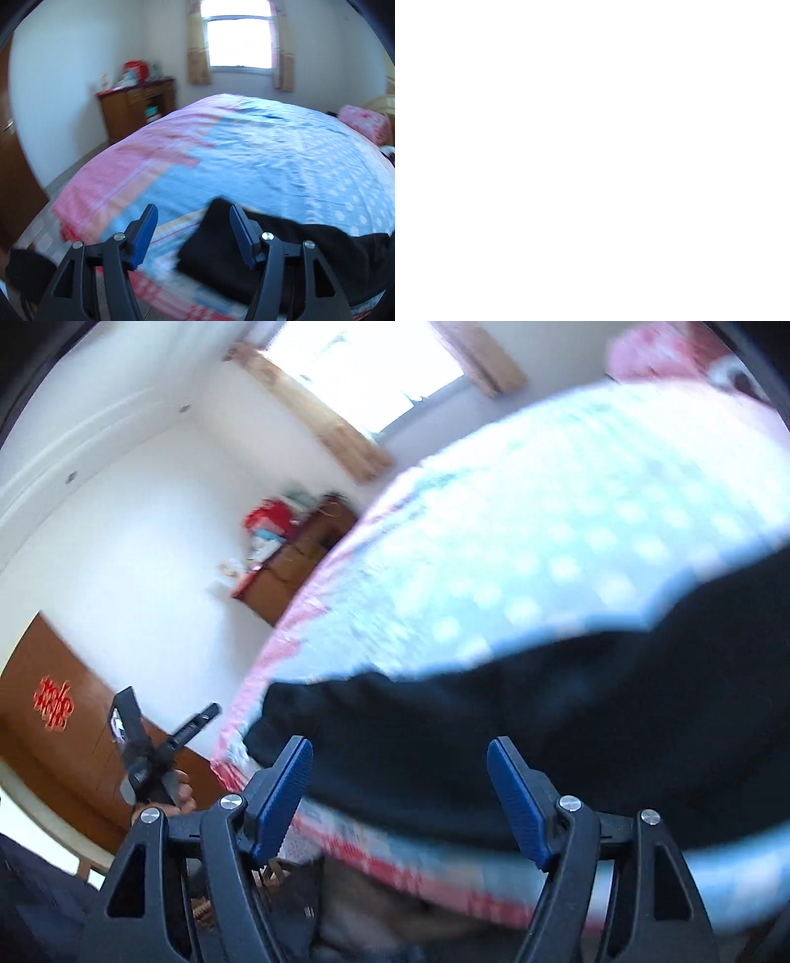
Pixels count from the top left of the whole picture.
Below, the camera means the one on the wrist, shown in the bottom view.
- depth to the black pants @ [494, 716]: 20.6cm
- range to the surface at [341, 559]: 80.2cm
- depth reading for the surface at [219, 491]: 216.6cm
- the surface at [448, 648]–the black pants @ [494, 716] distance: 11.1cm
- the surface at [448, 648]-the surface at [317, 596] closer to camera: The surface at [448, 648]
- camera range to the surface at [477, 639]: 28.0cm
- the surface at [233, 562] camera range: 203.0cm
